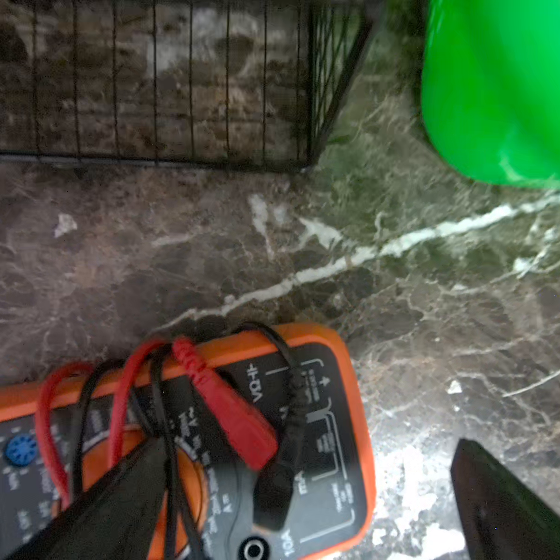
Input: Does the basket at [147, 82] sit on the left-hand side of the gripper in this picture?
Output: yes
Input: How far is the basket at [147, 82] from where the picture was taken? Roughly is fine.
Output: 136 millimeters
